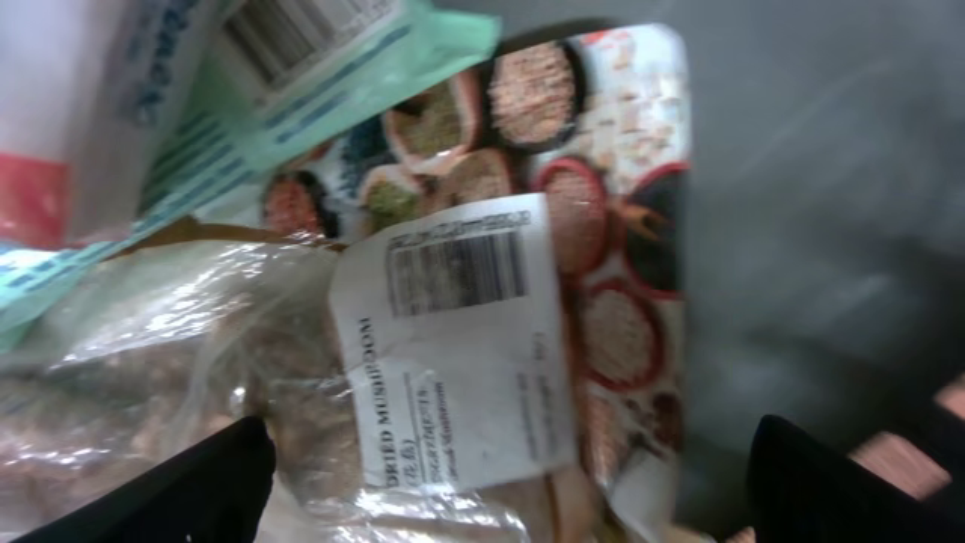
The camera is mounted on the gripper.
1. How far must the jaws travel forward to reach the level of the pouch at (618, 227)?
1.5cm
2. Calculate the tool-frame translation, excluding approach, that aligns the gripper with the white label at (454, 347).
left by 0.5cm / up by 1.9cm
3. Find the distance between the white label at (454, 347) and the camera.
9.2cm
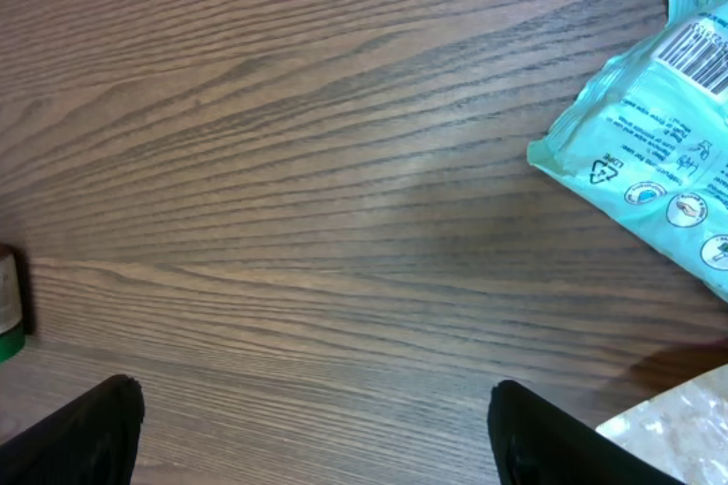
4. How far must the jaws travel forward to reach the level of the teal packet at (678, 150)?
8.2cm
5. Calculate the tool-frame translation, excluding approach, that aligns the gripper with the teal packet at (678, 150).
right by 12.5cm / up by 3.7cm
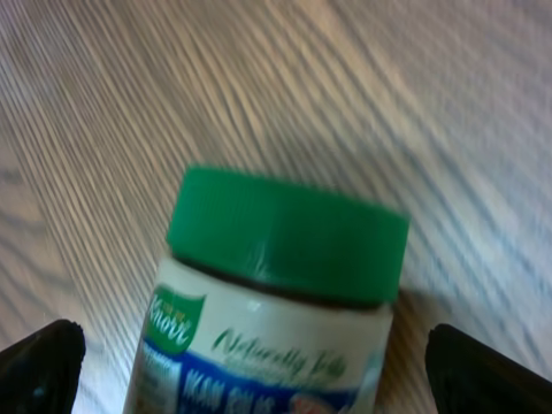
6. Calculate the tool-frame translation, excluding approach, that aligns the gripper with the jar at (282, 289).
right by 0.5cm / up by 1.9cm
